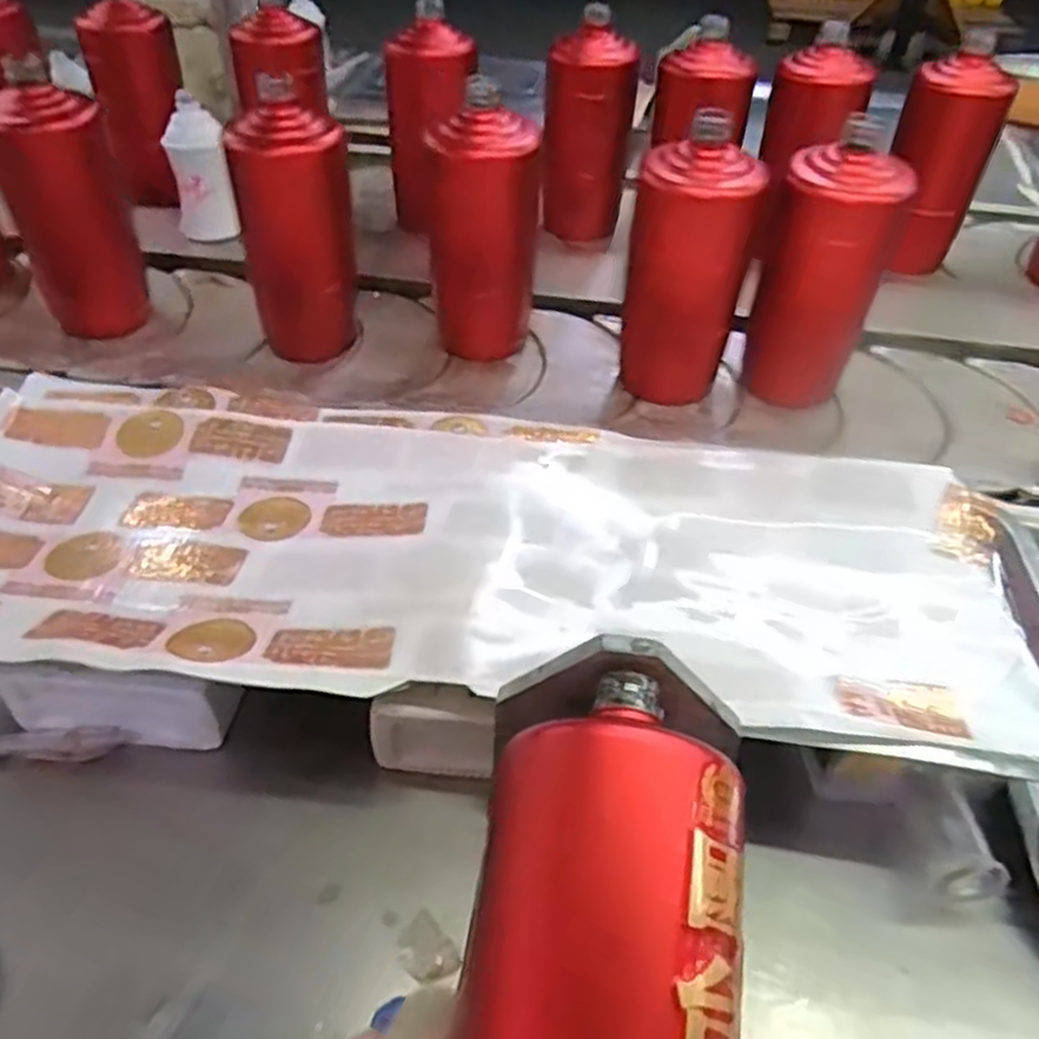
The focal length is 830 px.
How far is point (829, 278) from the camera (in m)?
0.554
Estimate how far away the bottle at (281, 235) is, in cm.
60.8
